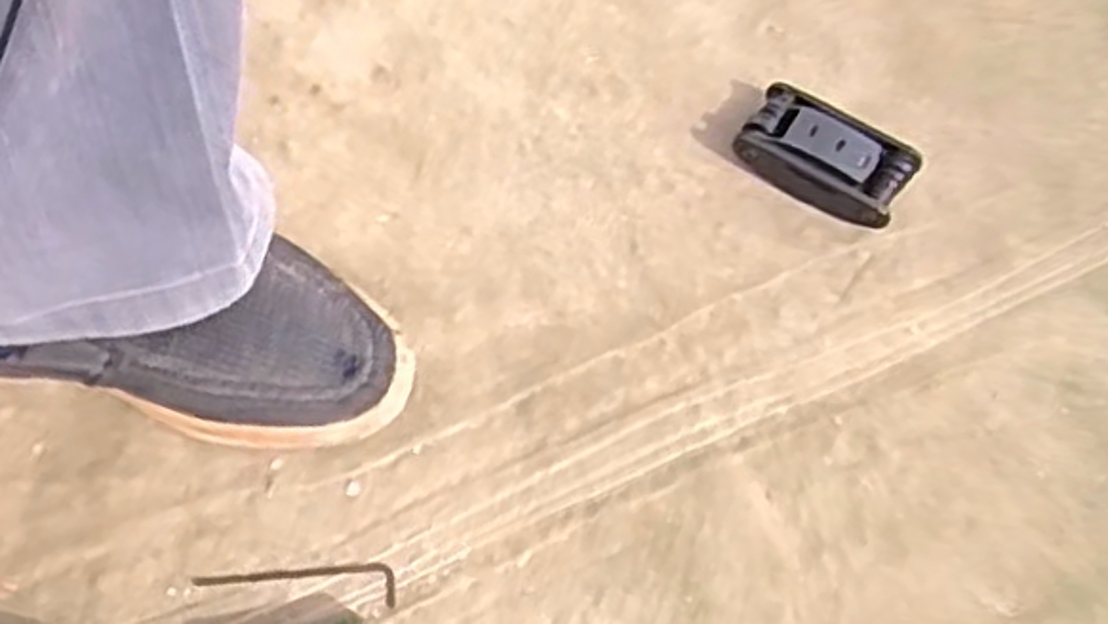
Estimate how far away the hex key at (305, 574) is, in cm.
52.7
